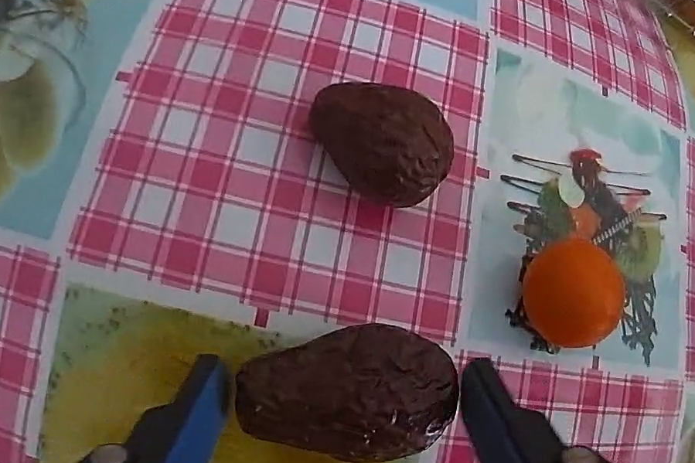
Once the picture is rotated 180 degrees, which would have the larger top-origin y pixel value, the dark brown fruit at (359, 393) or the orange at (574, 285)? Answer: the orange
With only rightward moves allowed in the camera's view, which of the dark brown fruit at (359, 393) or the orange at (574, 285) should be moved to close the gap between them? Answer: the dark brown fruit
Going to the orange at (574, 285) after the dark brown fruit at (359, 393), would the gripper head right or left? Answer: right
